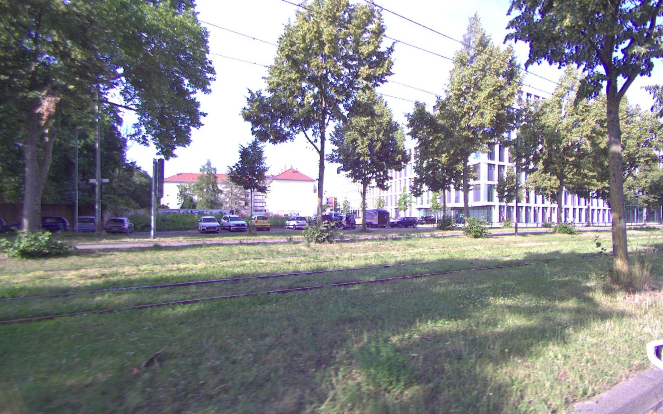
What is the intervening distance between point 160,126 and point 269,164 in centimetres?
841

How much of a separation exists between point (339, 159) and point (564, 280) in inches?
895

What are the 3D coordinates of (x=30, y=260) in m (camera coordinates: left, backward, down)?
(8.25, -9.23, 1.34)

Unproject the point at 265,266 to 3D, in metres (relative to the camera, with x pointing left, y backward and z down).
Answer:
(1.72, -8.48, 1.36)

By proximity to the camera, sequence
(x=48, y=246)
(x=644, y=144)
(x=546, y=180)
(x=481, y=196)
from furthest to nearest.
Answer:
(x=481, y=196)
(x=546, y=180)
(x=644, y=144)
(x=48, y=246)

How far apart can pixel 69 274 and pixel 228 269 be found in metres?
3.26

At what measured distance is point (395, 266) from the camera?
27.7ft

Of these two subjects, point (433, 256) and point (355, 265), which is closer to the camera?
point (355, 265)

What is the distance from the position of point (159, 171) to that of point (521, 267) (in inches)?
732

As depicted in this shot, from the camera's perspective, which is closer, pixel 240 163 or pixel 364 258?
pixel 364 258

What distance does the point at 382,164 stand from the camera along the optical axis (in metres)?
31.5

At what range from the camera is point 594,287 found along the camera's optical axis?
5.41 m

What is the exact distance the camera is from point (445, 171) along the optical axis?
34262 millimetres

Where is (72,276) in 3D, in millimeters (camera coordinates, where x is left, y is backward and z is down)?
(5420, -7041, 1332)

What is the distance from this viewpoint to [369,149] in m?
27.4

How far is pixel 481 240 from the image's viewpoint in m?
16.6

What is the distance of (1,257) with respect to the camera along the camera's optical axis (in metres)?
9.54

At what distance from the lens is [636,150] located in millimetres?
28550

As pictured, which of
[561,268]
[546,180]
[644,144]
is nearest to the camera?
[561,268]

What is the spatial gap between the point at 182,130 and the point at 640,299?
30946 millimetres

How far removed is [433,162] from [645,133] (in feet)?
56.0

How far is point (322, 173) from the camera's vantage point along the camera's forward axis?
50.5 feet

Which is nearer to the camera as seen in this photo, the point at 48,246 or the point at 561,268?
the point at 561,268
